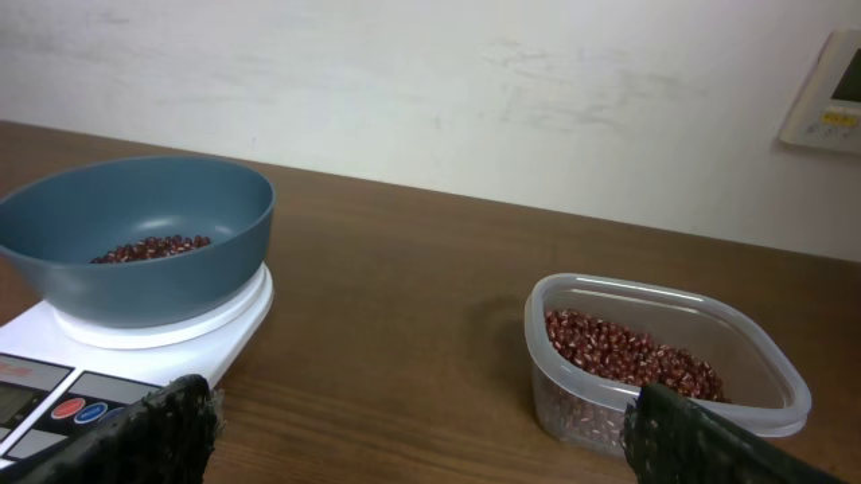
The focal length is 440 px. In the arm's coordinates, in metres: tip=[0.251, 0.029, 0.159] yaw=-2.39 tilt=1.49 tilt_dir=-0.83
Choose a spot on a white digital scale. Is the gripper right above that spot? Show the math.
White digital scale: at (82, 367)
Spot straight below the gripper: below the picture
Error right in the picture ≈ -0.205 m
Error up in the picture ≈ 0.131 m
Picture right, in the arm's axes = (cos(yaw), sin(yaw)) = (cos(-2.39), sin(-2.39)) = (-0.731, -0.683)
Picture up, in the arm's axes = (-sin(yaw), cos(yaw)) = (0.683, -0.731)
Move = error right × picture right + error up × picture up = -0.205 × (-0.731, -0.683) + 0.131 × (0.683, -0.731) = (0.239, 0.044) m
New position = tip + move = (0.251, 0.029) + (0.239, 0.044) = (0.490, 0.073) m
Length of the move = √(0.239² + 0.044²) = 0.243 m
Lined up (within 0.02 m)? 0.243 ≥ 0.02, so no
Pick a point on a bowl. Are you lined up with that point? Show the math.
Bowl: at (109, 203)
Spot straight below the gripper: below the picture
Error right in the picture ≈ -0.250 m
Error up in the picture ≈ 0.251 m
Picture right, in the arm's axes = (cos(yaw), sin(yaw)) = (cos(-2.39), sin(-2.39)) = (-0.731, -0.683)
Picture up, in the arm's axes = (-sin(yaw), cos(yaw)) = (0.683, -0.731)
Move = error right × picture right + error up × picture up = -0.250 × (-0.731, -0.683) + 0.251 × (0.683, -0.731) = (0.354, -0.013) m
New position = tip + move = (0.251, 0.029) + (0.354, -0.013) = (0.605, 0.016) m
Length of the move = √(0.354² + (-0.013)²) = 0.354 m
Lined up (within 0.02 m)? 0.354 ≥ 0.02, so no
